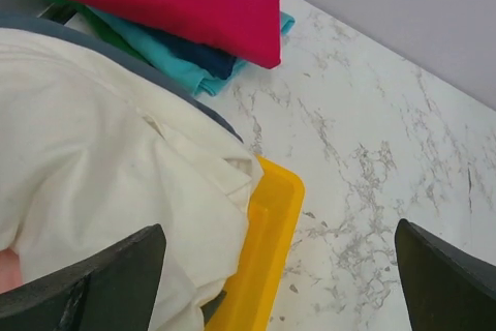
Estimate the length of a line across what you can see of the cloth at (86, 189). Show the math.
Real span ≈ 16.6 cm
Endpoints: (20, 268), (168, 93)
Span in the image = √((168 − 20)² + (268 − 93)²) = 229 px
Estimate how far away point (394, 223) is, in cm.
51.5
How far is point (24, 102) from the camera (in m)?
0.25
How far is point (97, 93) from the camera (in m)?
0.27
